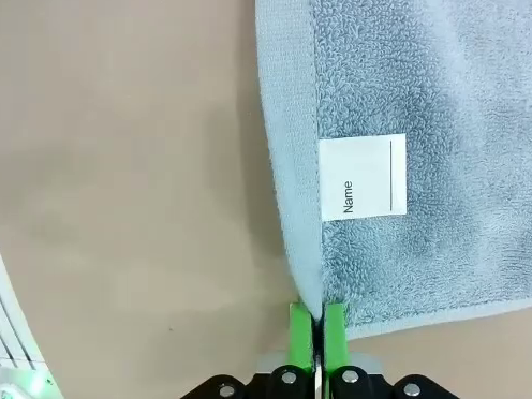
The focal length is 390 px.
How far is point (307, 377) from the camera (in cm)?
10.4
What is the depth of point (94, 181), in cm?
13.7
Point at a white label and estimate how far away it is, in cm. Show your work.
Pixel: (363, 180)
Edge pixels: (320, 180), (405, 174)
Span in the image = √((405 - 320)² + (180 - 174)²) = 85 px
Physical span ≈ 3.2 cm
Distance from the camera = focal length × physical span / span in the image = 390 × 3.2 / 85 = 14.7 cm
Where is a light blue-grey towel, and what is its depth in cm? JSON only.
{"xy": [508, 70], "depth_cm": 12.7}
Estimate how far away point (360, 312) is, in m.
0.152
